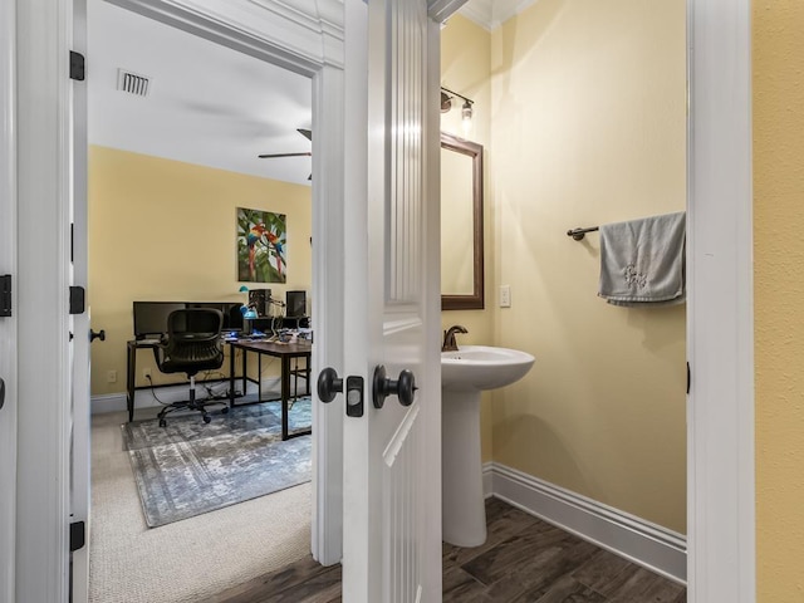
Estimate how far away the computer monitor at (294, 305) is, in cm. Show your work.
Opposite edges: (296, 290), (296, 317)
Actual span ~ 33.0 cm
Apparent span = 317 - 290 = 27 px
Focal length ~ 390 px
Distance = focal length * actual span / apparent span = 390 * 33.0 / 27 = 476.7 cm
